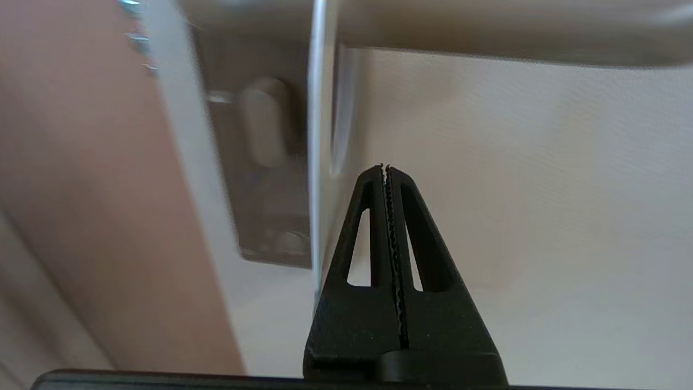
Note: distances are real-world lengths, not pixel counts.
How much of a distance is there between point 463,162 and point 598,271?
0.106 meters

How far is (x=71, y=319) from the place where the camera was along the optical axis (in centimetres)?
51.4

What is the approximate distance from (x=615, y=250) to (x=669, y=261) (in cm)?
2.7

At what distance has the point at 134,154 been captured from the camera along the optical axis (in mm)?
325

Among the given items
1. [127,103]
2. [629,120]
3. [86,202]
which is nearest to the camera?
[629,120]

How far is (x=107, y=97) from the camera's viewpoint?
0.973 ft

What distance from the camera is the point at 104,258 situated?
1.411 feet

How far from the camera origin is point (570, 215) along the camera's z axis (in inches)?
7.46

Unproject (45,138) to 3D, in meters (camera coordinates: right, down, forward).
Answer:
(-0.282, -0.053, 0.339)

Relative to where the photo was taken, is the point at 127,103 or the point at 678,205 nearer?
the point at 678,205

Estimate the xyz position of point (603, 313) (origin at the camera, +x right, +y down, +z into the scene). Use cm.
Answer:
(15.9, 7.3, 22.0)

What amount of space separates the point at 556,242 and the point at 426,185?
8.0 centimetres

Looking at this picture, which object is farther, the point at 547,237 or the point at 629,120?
the point at 547,237

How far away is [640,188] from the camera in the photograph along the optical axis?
0.564 feet

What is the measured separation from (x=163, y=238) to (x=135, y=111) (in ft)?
0.480

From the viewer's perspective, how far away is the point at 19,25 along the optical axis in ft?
0.903

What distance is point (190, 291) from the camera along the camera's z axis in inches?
17.00

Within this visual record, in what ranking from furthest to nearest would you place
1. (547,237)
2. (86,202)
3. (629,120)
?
(86,202) → (547,237) → (629,120)

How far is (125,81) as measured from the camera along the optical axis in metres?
0.284

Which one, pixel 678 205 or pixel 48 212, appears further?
pixel 48 212

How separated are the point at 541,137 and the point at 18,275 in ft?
1.889

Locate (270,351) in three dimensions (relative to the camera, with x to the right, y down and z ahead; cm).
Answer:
(-7.1, 14.6, 33.6)

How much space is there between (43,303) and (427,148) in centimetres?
54.7
